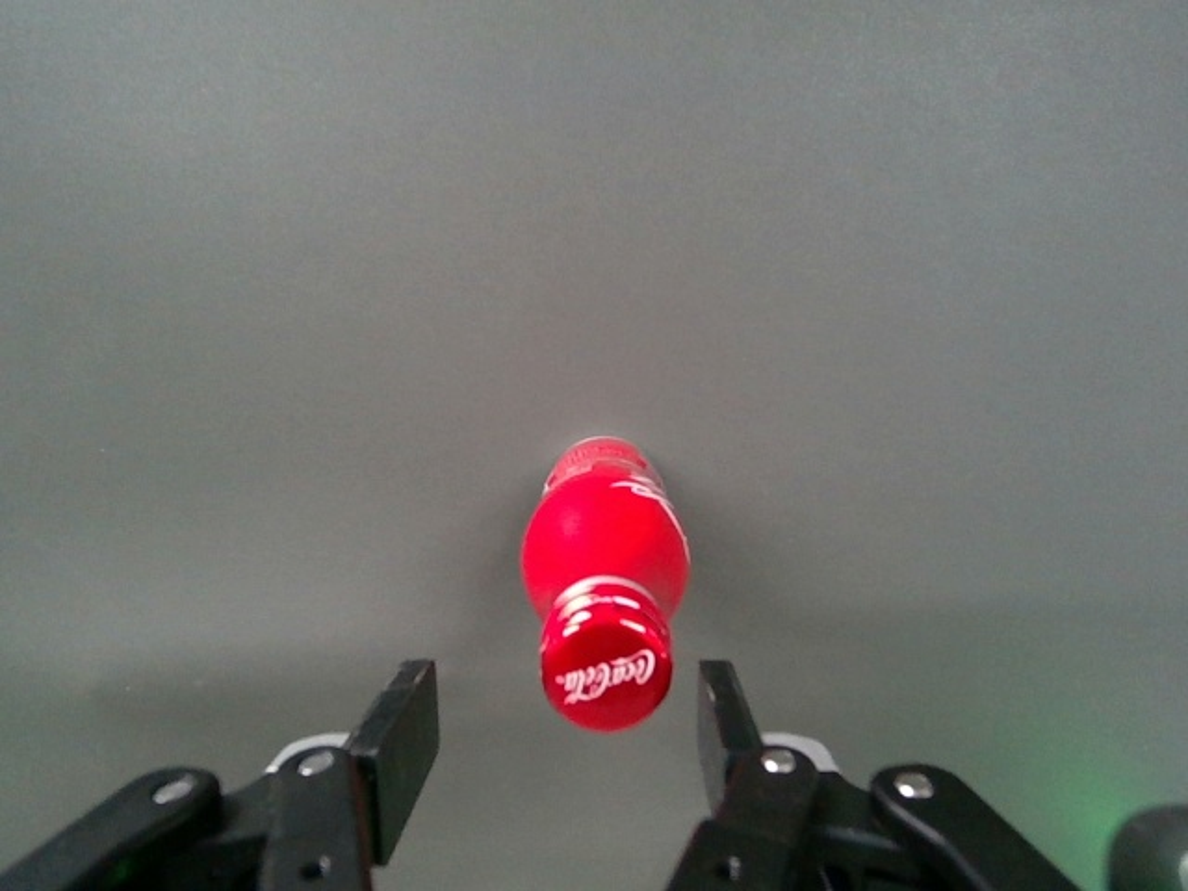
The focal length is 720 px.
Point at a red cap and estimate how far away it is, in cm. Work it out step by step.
Pixel: (604, 639)
Endpoints: (606, 578), (606, 730)
Size in pixels = 730 - 578 = 152 px
True size ≈ 3.0 cm
Depth = focal length * true size / size in pixels = 720 * 3.0 / 152 = 14.2 cm
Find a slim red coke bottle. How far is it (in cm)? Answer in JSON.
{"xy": [604, 561], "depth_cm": 17.5}
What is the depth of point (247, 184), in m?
0.303
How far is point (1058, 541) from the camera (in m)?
0.339
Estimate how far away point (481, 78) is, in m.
0.298
